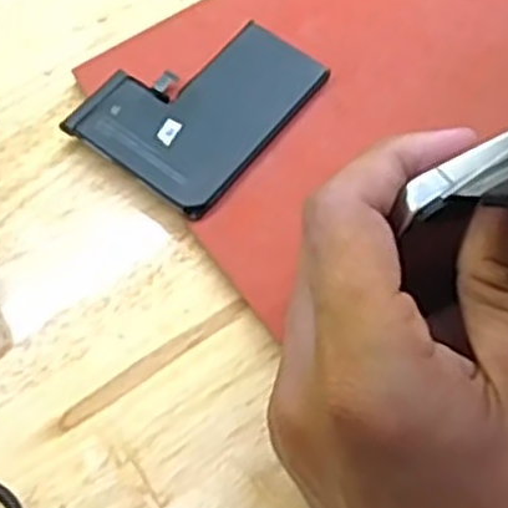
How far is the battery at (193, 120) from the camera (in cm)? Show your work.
Edge pixels: (263, 27), (130, 173)
Actual size ≈ 6.9 cm
Size in the image = √((263 - 130)² + (173 - 27)²) = 197 px
Focal length ≈ 920 px
Distance from the camera = focal length × actual size / size in the image = 920 × 6.9 / 197 = 32.2 cm
